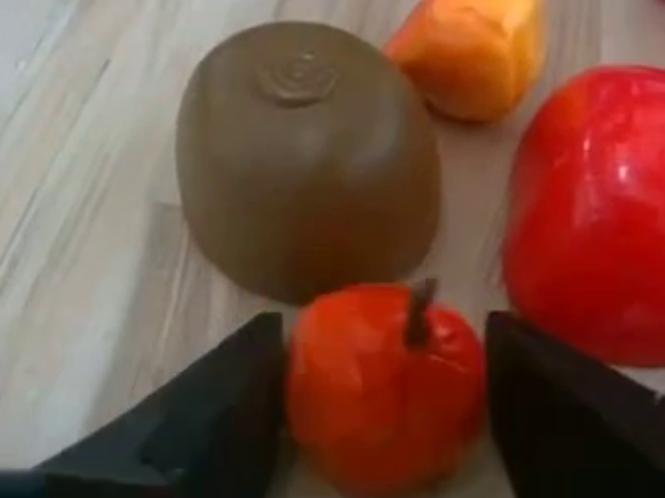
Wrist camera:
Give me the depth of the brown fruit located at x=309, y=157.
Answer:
9.7 centimetres
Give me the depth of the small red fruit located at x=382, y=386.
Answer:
9.0 centimetres
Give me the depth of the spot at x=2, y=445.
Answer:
10.5 centimetres
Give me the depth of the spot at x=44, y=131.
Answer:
13.5 centimetres
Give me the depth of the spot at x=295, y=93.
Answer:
10.1 centimetres
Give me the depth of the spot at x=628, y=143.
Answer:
10.3 centimetres
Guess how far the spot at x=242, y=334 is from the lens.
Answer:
9.4 centimetres
